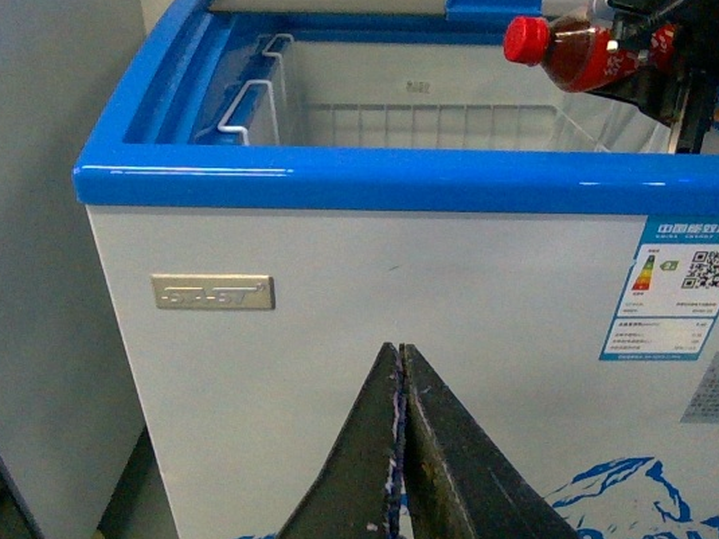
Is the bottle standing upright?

No, it is tilted on its side.

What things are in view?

A white chest freezer with a blue rim, a bottle with a red cap, a wire basket, an energy label and dark gripper parts are in view.

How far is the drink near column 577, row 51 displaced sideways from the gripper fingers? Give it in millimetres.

123 right

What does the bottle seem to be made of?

It seems to be made of clear plastic.

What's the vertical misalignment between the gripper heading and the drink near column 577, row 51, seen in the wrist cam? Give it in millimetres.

16 up

